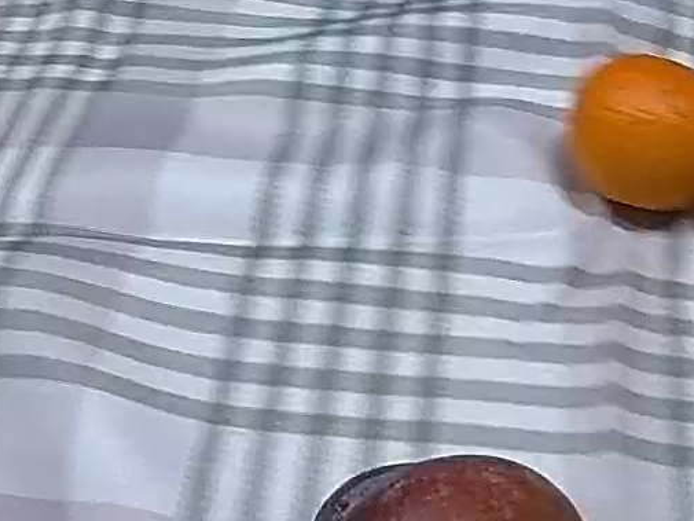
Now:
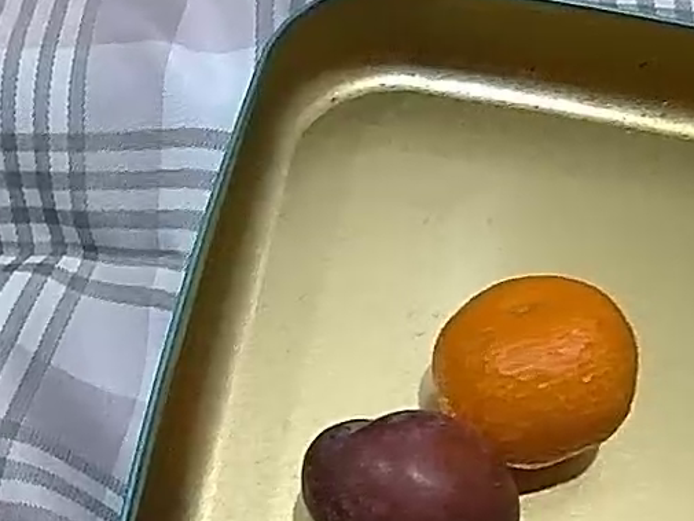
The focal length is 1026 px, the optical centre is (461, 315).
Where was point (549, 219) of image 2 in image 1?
out of view
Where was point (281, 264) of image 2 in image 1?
out of view
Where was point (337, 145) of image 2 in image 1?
out of view
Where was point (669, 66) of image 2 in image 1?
out of view
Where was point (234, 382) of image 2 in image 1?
out of view
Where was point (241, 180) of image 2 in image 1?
out of view
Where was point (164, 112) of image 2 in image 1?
out of view
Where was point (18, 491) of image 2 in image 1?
out of view
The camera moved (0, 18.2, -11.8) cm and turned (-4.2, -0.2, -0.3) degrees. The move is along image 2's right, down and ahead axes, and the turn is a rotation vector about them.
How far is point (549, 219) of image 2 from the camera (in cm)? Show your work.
In image 1: out of view, so can't triangulate
Depth ≈ 26.0 cm
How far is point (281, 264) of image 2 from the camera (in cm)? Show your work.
In image 1: out of view, so can't triangulate
Depth ≈ 24.4 cm
